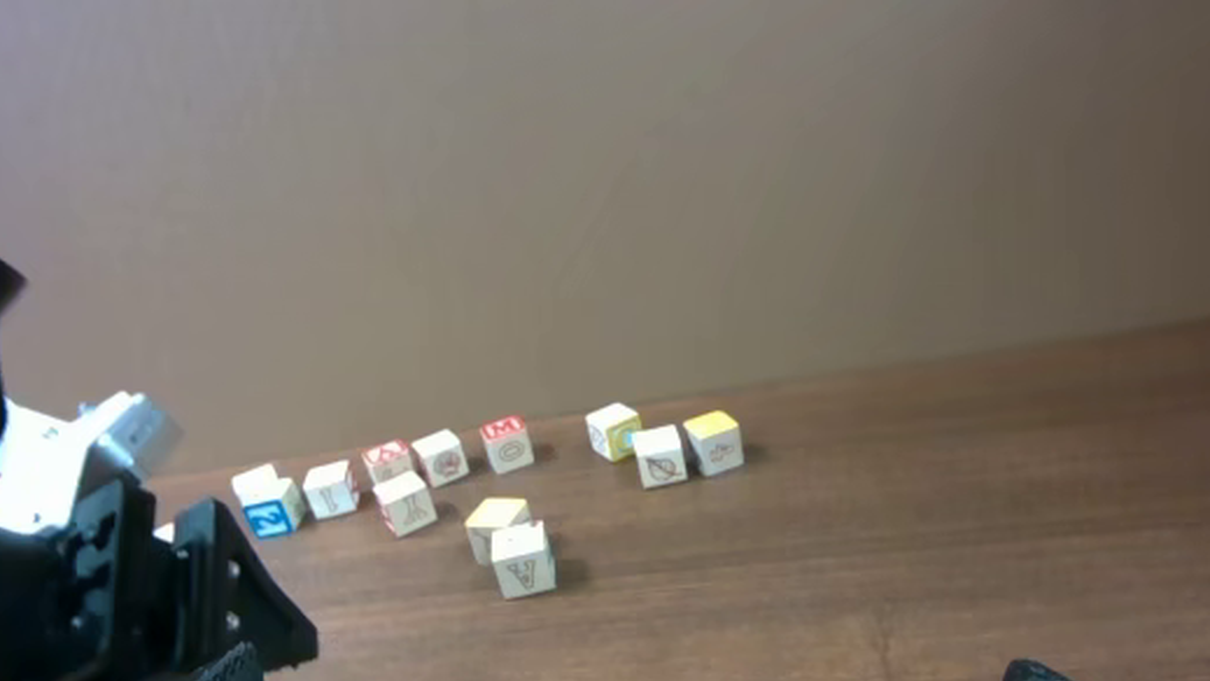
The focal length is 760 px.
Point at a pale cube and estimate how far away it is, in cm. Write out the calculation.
Position in the image: (521, 544)
Edges: (514, 525), (531, 593)
Size in the image = √((531 - 514)² + (593 - 525)²) = 70 px
Physical size ≈ 3.9 cm
Depth = focal length · physical size / size in the image = 760 · 3.9 / 70 = 42.3 cm
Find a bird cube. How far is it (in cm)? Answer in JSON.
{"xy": [614, 420], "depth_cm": 55.3}
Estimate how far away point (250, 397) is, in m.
0.66
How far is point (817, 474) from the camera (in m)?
0.49
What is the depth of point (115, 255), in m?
0.61
